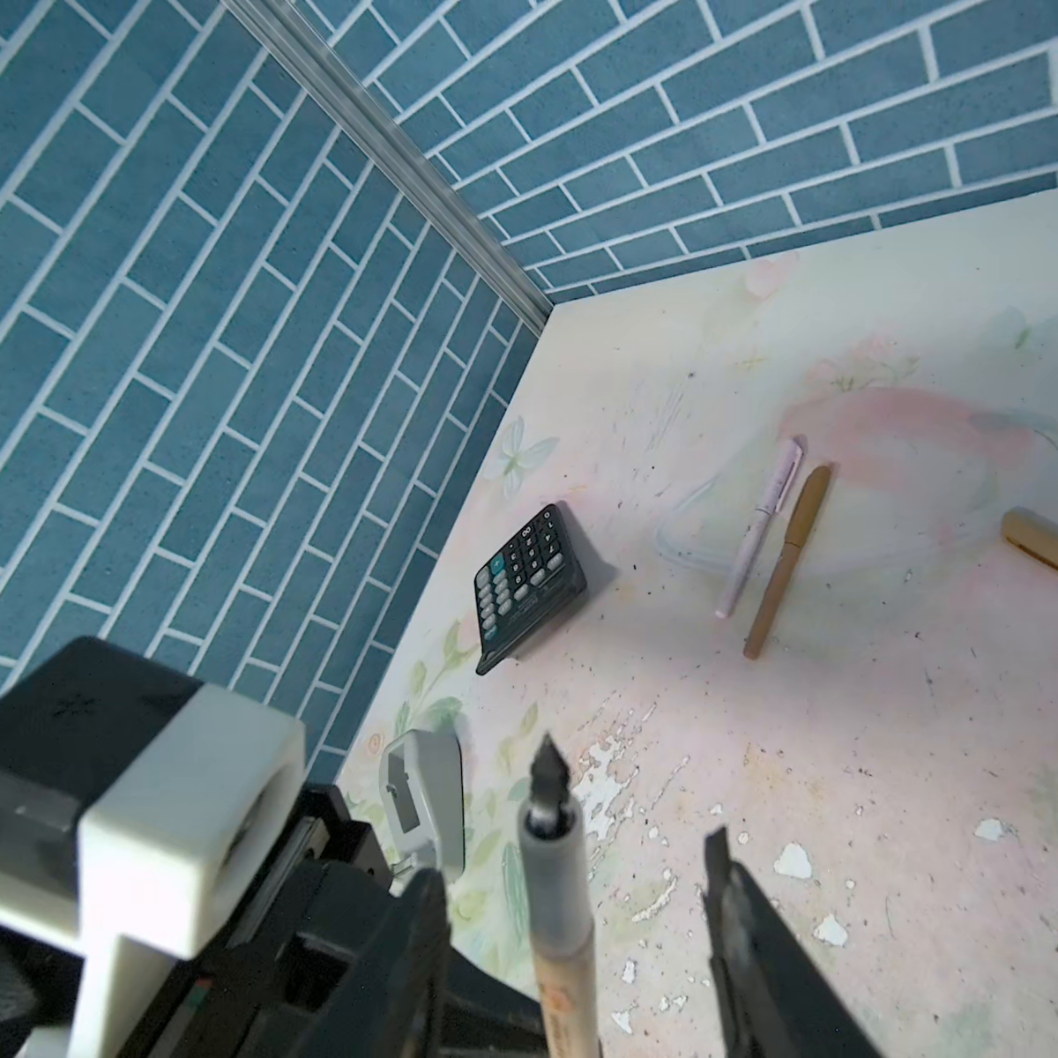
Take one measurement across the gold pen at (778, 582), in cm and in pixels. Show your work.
Actual size ≈ 14.0 cm
Endpoints: (750, 658), (823, 465)
Apparent size = √((823 - 750)² + (658 - 465)²) = 206 px
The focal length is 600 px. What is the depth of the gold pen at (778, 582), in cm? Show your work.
Distance from the camera = focal length · actual size / apparent size = 600 · 14.0 / 206 = 40.8 cm
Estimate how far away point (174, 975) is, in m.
0.13
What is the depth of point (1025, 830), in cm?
28.9
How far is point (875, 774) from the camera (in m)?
0.34
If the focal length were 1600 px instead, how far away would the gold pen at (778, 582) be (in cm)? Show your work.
Distance from the camera = focal length · actual size / apparent size = 1600 · 14.0 / 206 = 108.7 cm
